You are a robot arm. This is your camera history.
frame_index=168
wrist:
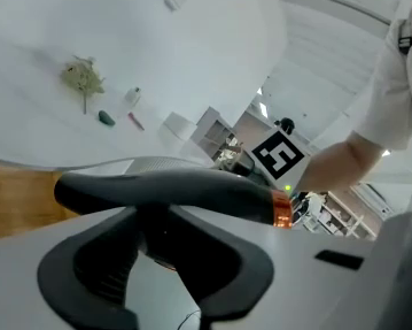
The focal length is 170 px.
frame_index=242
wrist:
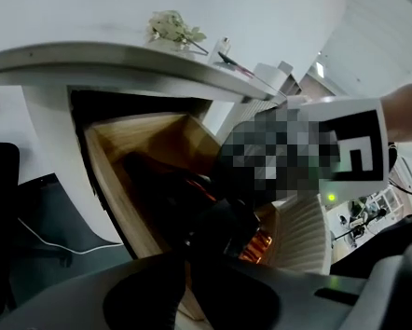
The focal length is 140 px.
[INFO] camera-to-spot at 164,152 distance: 30.4 cm
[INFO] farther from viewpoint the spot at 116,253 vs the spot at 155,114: the spot at 116,253
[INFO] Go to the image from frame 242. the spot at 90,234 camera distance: 51.5 cm
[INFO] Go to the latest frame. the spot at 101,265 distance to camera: 45.5 cm
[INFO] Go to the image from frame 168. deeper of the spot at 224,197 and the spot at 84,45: the spot at 84,45
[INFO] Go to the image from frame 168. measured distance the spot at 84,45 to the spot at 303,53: 302.2 cm
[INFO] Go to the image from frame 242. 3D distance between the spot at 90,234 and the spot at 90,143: 68.4 cm
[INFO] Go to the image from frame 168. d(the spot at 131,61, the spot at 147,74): 13.9 cm
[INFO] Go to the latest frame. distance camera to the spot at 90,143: 14.3 cm
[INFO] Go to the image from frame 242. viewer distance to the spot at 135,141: 24.1 cm
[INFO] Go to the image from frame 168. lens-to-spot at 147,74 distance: 83.5 cm
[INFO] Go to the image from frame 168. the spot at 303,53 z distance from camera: 232.8 cm
